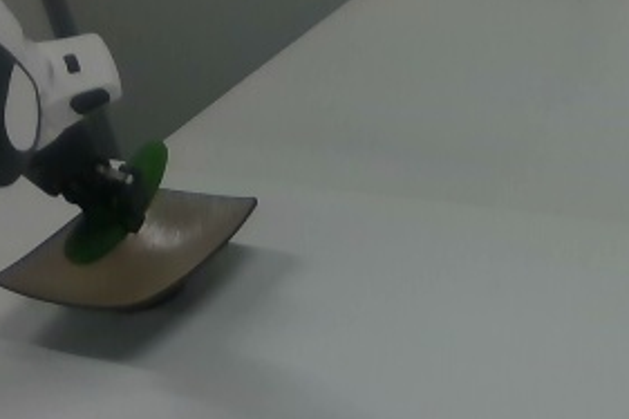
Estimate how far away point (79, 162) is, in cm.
120.6
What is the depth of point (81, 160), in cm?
120.8
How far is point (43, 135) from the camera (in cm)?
115.1
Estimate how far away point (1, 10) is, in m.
1.073
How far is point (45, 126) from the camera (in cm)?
114.6
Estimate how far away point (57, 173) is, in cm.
120.0
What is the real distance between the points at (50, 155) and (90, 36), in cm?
10.9
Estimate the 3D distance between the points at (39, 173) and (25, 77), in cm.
14.9
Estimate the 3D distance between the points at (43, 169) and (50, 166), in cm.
0.6
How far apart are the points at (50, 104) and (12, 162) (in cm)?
10.9
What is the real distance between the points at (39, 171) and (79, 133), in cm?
4.8
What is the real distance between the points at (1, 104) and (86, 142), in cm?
18.6
